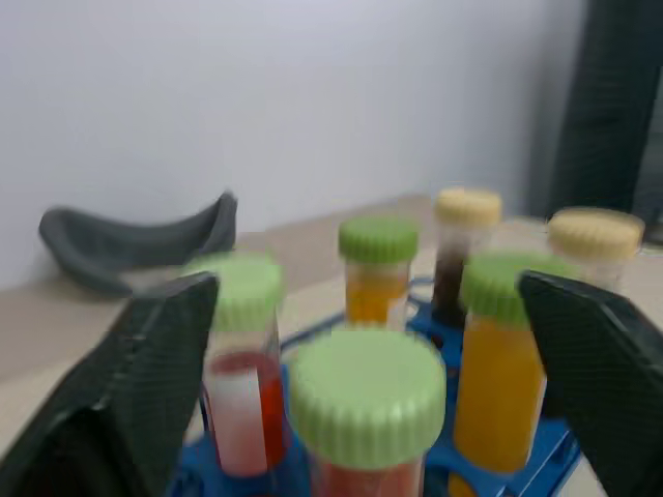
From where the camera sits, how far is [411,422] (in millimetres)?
76

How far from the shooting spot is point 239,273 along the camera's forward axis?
0.130m

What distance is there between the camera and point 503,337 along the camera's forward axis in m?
0.122

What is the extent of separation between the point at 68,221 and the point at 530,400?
0.416 meters

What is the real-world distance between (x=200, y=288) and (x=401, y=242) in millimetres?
94

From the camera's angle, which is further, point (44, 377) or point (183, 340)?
point (44, 377)

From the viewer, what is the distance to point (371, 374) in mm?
85

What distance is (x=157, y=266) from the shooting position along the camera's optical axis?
1.429 ft

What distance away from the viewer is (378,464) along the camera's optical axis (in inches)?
3.03

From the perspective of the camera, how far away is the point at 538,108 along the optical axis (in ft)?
2.849

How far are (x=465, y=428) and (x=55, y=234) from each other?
38.6 cm

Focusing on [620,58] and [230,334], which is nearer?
[230,334]

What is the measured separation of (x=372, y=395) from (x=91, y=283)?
14.12 inches

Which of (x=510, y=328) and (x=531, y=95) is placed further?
(x=531, y=95)

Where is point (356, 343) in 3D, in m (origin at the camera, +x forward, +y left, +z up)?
(0.096, -0.006, -0.022)

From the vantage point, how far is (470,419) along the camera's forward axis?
0.457ft

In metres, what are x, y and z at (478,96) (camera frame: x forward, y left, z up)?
(0.782, -0.280, 0.293)

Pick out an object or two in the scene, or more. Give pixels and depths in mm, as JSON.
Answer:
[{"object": "green-capped red tube", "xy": [364, 414], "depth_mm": 75}]
